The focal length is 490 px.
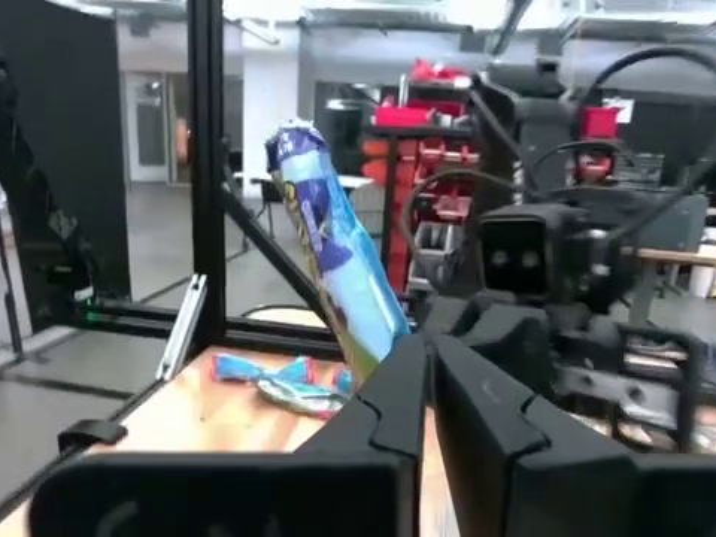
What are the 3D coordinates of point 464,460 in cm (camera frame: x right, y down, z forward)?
(1.8, 3.1, 7.8)

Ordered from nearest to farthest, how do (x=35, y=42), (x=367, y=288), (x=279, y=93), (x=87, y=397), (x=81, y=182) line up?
1. (x=367, y=288)
2. (x=87, y=397)
3. (x=35, y=42)
4. (x=81, y=182)
5. (x=279, y=93)

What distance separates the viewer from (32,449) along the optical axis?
5.603ft

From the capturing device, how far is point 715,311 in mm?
3010

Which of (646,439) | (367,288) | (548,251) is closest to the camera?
(367,288)

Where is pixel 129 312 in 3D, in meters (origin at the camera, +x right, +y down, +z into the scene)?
(-0.349, 0.067, 0.753)

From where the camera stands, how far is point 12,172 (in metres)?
0.607

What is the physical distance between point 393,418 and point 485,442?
0.55 inches

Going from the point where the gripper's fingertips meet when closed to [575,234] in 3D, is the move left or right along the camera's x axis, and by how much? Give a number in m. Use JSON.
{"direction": "right", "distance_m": 0.097}

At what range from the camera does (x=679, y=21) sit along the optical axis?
388.7 centimetres

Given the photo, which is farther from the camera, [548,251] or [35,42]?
[35,42]

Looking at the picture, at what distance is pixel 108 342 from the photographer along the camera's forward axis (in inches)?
99.75

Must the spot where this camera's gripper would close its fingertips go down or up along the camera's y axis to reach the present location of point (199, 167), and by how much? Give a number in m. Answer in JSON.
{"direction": "up", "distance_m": 0.150}

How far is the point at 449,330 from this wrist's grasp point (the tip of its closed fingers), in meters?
0.112

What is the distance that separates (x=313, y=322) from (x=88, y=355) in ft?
6.853

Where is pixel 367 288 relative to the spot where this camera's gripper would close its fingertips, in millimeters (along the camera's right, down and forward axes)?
(-13, -12, 51)

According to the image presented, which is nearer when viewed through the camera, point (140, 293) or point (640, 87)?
point (140, 293)

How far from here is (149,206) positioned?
447.3cm

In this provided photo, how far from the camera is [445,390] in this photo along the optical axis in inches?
3.51

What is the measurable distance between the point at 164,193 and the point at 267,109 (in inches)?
53.17

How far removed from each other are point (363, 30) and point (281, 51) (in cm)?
84.3

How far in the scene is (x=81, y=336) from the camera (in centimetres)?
259.8

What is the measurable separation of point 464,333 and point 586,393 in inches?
2.36

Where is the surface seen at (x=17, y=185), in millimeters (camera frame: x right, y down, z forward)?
(-425, -104, 621)

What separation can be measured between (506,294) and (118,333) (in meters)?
0.661

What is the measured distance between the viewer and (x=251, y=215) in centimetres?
65.3

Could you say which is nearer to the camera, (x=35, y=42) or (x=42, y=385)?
(x=42, y=385)
